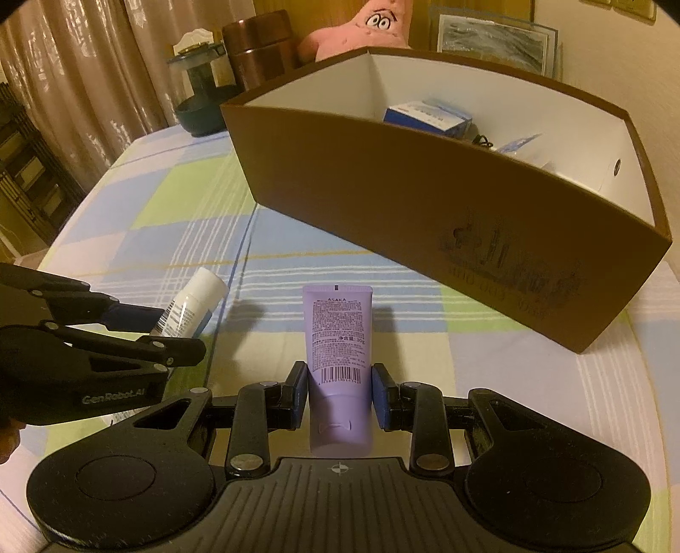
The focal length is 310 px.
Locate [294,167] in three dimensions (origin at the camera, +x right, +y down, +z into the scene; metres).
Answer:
(-0.034, -0.101, 0.235)

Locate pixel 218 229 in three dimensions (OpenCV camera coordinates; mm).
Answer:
(-125, -68, 310)

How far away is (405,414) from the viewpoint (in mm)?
95

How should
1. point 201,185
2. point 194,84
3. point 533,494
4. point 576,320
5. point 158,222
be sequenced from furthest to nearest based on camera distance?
point 194,84
point 201,185
point 158,222
point 576,320
point 533,494

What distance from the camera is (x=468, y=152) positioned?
0.449ft

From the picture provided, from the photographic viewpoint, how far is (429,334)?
0.685ft

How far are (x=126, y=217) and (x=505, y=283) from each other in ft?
1.468

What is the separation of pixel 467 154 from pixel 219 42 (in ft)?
1.634

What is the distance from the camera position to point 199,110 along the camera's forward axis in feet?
1.404

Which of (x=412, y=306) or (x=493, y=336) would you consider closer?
(x=493, y=336)

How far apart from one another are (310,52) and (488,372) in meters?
0.506

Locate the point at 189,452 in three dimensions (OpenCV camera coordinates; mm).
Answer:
(-31, 33, 56)

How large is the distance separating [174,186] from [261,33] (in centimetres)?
26.5

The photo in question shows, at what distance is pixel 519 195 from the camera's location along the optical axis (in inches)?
5.29

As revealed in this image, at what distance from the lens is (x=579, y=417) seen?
0.153 m

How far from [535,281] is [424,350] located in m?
0.085

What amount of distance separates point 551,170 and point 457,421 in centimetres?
36.7

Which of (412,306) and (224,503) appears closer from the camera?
(224,503)

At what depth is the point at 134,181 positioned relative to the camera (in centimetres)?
42.1

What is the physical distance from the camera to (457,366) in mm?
192

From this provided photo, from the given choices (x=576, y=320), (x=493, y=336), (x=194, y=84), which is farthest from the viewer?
(x=194, y=84)

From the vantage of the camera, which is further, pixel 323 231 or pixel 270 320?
pixel 323 231

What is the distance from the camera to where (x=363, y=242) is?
0.256 metres
